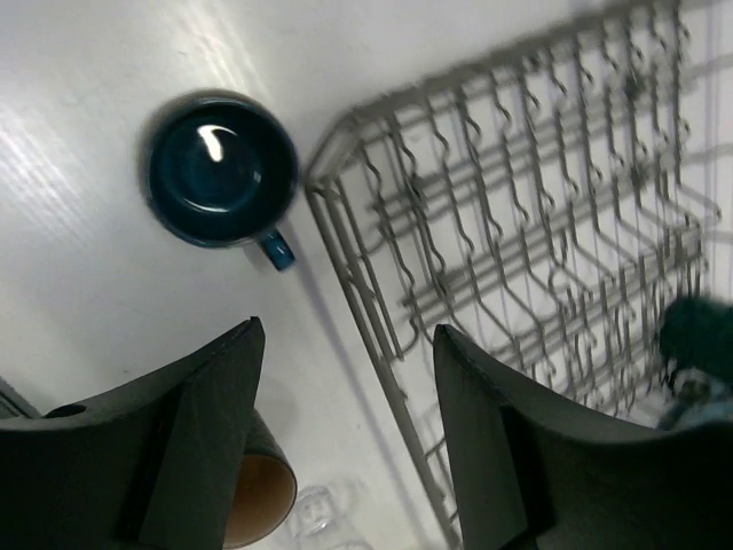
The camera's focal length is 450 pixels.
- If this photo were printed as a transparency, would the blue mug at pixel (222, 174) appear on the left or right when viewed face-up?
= left
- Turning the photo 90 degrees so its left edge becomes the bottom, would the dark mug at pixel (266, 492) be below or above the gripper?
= below
